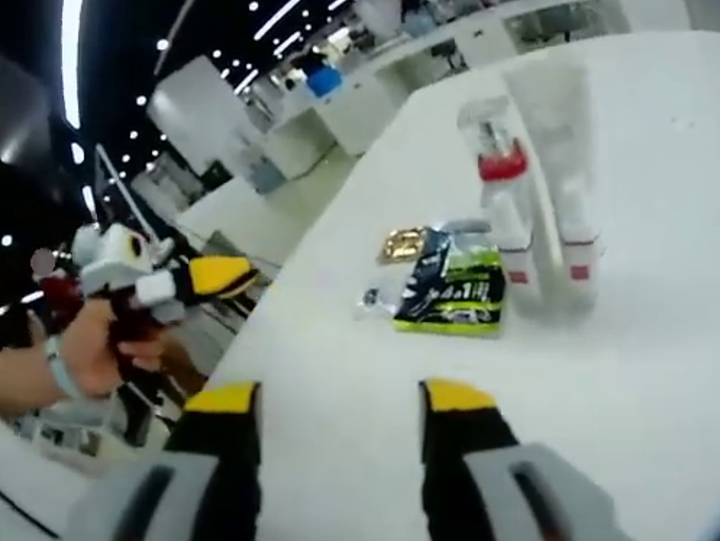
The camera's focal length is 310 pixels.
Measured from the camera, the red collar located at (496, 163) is 18.8 centimetres away.
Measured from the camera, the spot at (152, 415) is 116.6 centimetres away.
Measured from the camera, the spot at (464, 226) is 35.7 centimetres away.
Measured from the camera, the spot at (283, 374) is 36.7 centimetres away.
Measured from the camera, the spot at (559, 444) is 15.1 centimetres away.
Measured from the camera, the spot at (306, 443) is 27.4 centimetres away.
